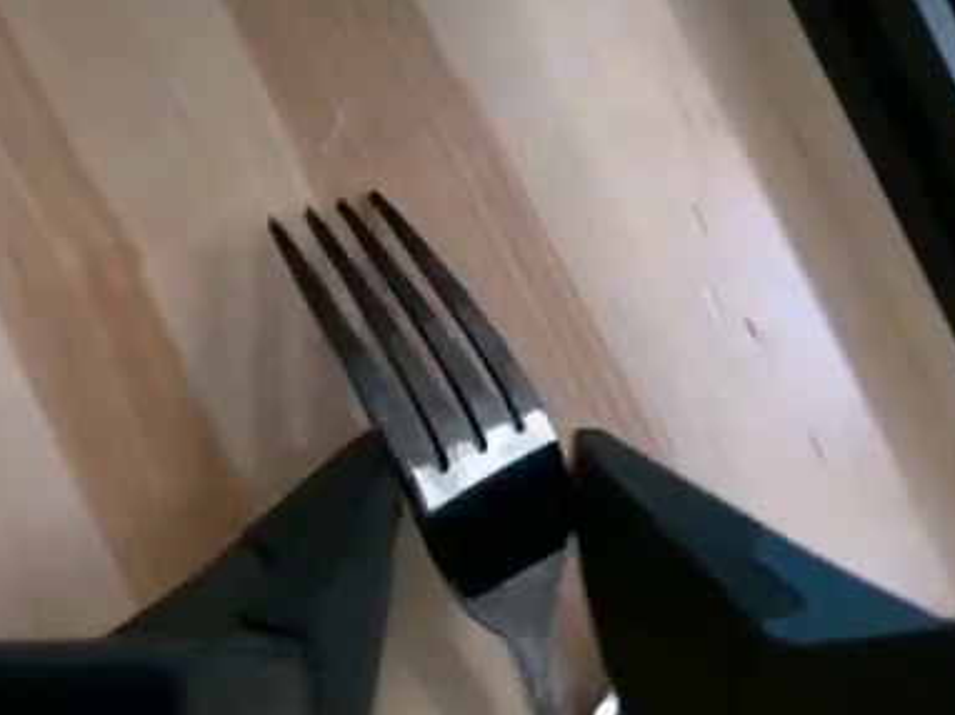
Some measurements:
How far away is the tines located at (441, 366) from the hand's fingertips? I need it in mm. It's 20 millimetres.
